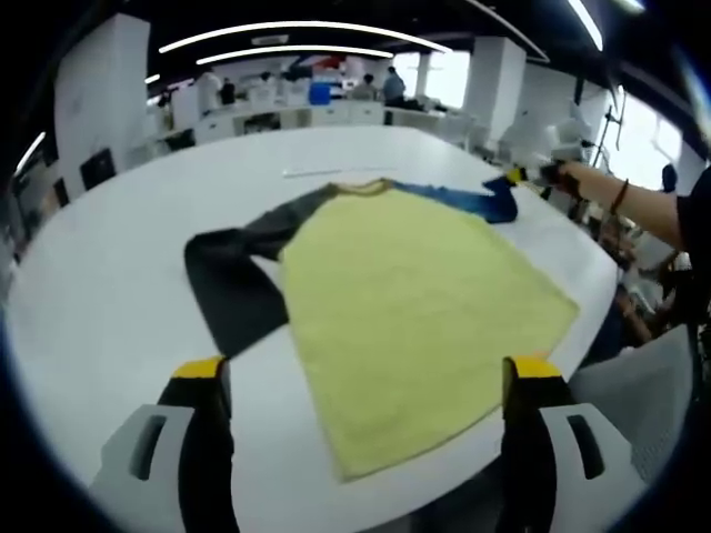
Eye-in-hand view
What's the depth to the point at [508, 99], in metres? Estimated at 2.74 metres.
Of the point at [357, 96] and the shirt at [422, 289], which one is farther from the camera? The point at [357, 96] is the farther one.
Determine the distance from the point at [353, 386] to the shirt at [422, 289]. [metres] The distance is about 0.14 metres.
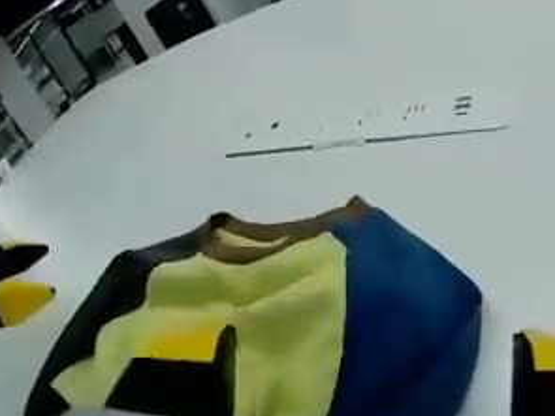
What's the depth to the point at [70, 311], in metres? Estimated at 0.39 metres.
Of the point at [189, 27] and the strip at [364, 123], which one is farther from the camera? The point at [189, 27] is the farther one.
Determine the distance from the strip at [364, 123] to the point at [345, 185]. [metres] The distance is about 0.08 metres.
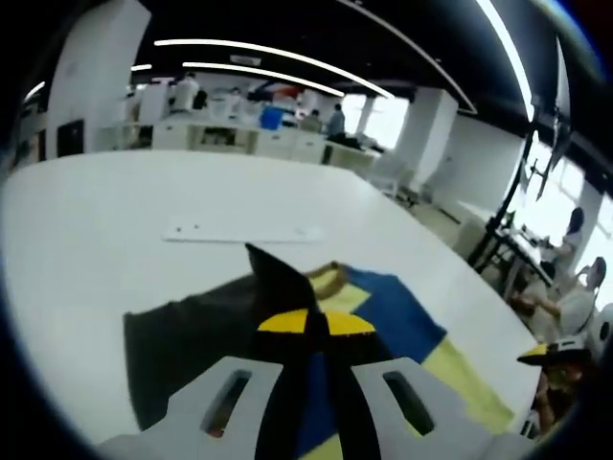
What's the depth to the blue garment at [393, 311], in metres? Estimated at 0.27 metres.
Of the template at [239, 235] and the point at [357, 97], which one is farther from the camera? The point at [357, 97] is the farther one.
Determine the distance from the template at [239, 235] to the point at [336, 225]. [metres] The distance is about 0.22 metres.
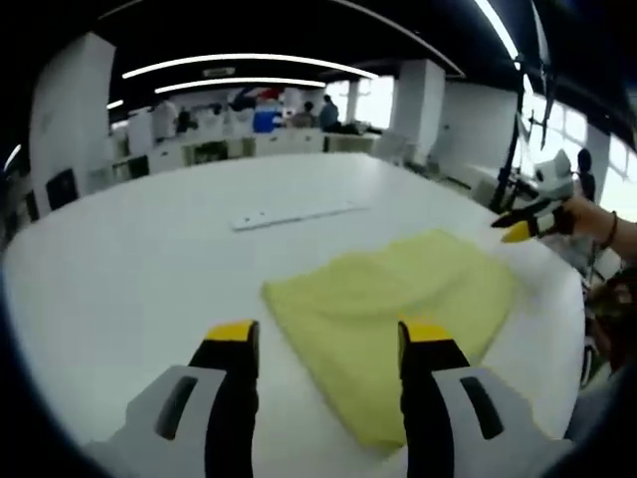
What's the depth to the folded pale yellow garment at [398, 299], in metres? Estimated at 0.23 metres.
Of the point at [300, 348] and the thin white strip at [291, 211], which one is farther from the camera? The thin white strip at [291, 211] is the farther one.
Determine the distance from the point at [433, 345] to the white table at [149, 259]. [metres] The distance is about 0.36 metres.
